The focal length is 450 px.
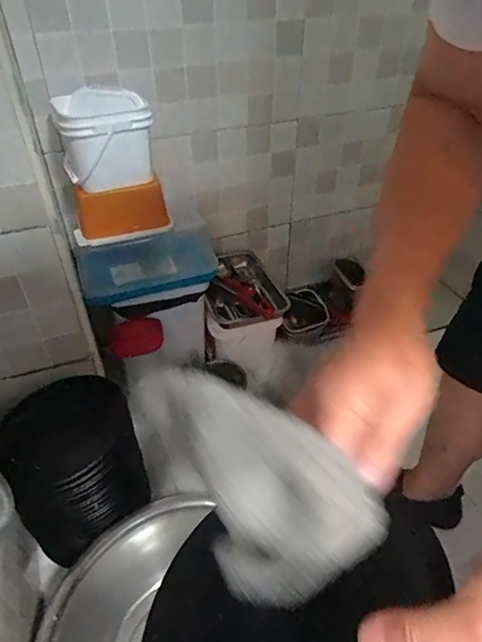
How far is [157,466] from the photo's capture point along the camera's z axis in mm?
1044

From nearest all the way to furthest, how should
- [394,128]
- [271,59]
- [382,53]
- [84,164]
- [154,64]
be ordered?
[84,164] → [154,64] → [271,59] → [382,53] → [394,128]

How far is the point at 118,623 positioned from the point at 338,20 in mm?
1312

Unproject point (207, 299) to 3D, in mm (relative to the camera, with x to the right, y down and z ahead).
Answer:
(-83, -54, 1098)

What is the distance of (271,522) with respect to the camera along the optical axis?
0.260 metres

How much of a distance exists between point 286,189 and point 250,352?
18.80 inches

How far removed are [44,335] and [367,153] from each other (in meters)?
1.004

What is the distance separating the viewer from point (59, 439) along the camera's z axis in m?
0.910

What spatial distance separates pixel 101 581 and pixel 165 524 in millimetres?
136

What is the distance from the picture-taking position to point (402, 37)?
1121 millimetres

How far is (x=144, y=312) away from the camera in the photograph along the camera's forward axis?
101.8 centimetres

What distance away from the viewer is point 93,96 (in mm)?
833

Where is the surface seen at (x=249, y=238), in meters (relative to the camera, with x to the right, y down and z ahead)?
(0.024, -0.242, 1.313)

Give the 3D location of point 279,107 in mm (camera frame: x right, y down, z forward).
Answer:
(96, -533, 1113)

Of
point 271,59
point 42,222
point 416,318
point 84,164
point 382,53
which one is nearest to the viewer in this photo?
point 416,318

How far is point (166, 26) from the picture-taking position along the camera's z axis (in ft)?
2.949

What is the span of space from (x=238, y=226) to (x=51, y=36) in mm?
609

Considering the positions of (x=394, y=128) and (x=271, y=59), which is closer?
(x=271, y=59)

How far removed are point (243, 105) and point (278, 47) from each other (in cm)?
14.7

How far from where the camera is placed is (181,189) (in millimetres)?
1143

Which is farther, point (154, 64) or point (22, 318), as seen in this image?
point (154, 64)

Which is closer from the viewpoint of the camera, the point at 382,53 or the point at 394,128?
the point at 382,53

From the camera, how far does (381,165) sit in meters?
1.334
